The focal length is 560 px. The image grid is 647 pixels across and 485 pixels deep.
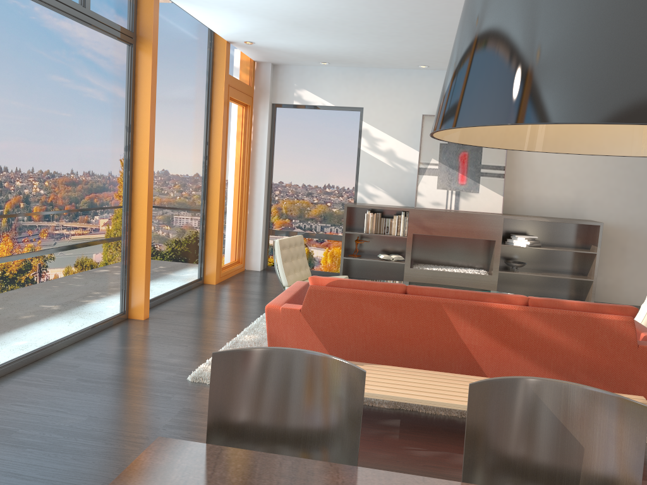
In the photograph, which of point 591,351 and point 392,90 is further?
point 392,90

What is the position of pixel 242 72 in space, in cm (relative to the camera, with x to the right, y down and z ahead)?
(-117, -239, 810)

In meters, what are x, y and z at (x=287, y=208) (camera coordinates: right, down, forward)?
(-0.56, -0.46, 8.72)

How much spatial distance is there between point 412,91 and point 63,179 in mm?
5294

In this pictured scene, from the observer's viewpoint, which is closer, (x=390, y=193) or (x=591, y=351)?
(x=591, y=351)

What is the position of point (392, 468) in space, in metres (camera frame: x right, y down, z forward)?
(0.37, 1.23, 2.98)

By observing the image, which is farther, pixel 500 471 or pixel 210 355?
pixel 210 355

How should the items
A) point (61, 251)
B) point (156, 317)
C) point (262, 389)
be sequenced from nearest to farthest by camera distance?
point (262, 389)
point (61, 251)
point (156, 317)

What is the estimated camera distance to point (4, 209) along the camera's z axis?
12.5ft

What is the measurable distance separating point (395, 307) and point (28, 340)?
273 cm

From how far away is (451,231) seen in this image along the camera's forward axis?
7.59 metres

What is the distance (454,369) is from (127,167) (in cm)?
353

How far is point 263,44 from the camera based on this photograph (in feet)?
23.5

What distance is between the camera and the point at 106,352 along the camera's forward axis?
4.51 metres

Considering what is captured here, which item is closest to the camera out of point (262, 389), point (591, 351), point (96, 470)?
point (262, 389)

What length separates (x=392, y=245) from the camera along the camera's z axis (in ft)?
27.1

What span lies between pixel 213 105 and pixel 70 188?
3.06 m

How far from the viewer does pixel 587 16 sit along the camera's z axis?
2.11 ft

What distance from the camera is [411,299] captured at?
11.7 feet

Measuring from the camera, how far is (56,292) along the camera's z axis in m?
4.45

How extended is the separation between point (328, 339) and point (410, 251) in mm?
4137

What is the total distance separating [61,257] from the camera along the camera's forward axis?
14.7 ft

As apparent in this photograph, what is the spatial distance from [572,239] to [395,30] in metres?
3.93
